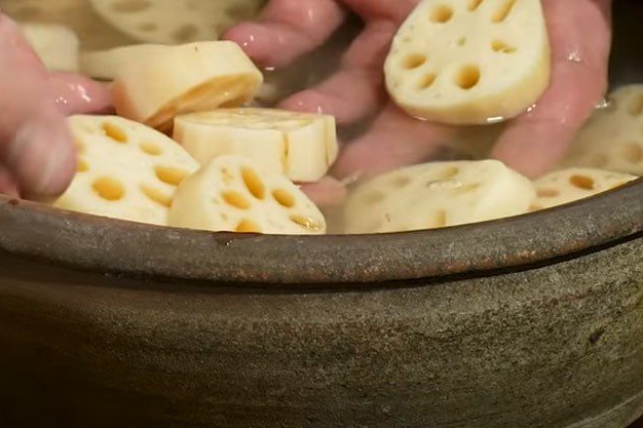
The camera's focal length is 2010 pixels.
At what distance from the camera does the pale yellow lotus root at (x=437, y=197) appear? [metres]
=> roughly 0.658 meters
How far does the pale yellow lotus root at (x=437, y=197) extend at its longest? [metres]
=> roughly 0.062 meters
